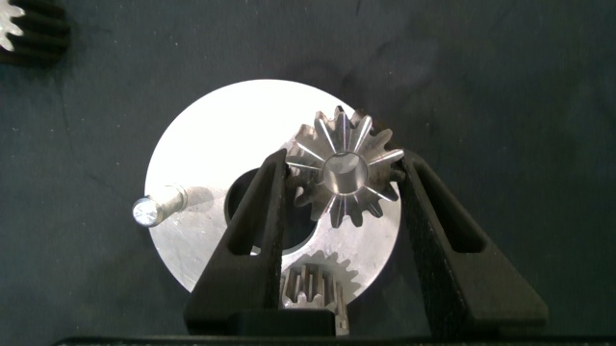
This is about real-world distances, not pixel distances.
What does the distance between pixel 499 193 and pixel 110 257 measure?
22.5 cm

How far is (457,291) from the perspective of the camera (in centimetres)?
6.8

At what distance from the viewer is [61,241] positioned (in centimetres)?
18.3

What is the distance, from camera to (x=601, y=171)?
166 mm

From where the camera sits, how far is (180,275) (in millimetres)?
174

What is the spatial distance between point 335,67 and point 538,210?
0.444 feet

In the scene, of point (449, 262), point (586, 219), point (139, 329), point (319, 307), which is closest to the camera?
point (449, 262)

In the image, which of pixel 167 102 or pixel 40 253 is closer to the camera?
pixel 167 102

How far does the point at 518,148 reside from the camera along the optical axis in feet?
0.537

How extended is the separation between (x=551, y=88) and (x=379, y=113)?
0.088m

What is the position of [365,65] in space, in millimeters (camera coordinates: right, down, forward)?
(27, -55, 158)

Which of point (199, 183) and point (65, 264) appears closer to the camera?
point (199, 183)

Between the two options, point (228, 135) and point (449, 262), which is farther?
point (228, 135)

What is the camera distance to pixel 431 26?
0.153 meters

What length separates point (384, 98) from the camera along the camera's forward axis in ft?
0.528

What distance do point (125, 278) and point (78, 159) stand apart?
0.075m

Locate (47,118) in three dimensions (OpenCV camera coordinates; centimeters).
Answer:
(-14.3, -3.0, 16.8)

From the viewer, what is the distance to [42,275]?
7.39 inches

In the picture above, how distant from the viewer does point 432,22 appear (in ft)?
0.501

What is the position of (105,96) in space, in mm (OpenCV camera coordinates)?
(-110, -41, 165)

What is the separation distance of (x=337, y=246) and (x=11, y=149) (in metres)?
0.187

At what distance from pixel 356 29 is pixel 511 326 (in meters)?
0.139

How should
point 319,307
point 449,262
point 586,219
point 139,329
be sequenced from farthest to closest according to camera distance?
1. point 139,329
2. point 586,219
3. point 319,307
4. point 449,262
